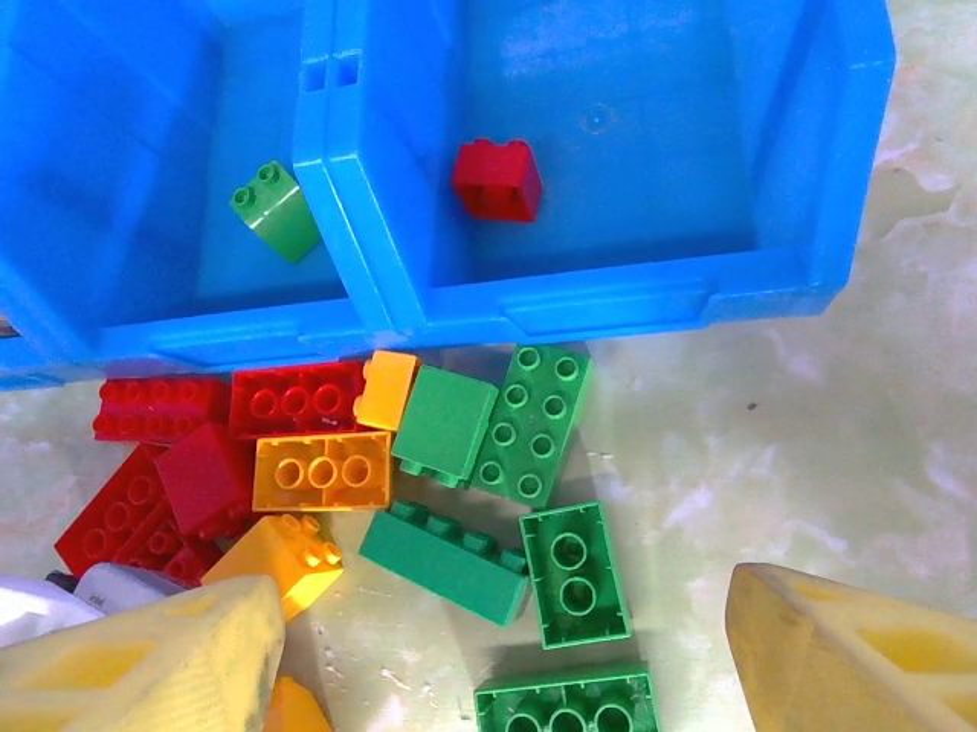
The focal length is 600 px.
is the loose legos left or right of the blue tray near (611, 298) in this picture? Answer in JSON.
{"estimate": "left"}

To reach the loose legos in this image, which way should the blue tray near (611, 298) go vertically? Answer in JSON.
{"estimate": "down"}

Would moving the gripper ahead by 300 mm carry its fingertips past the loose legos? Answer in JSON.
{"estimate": true}

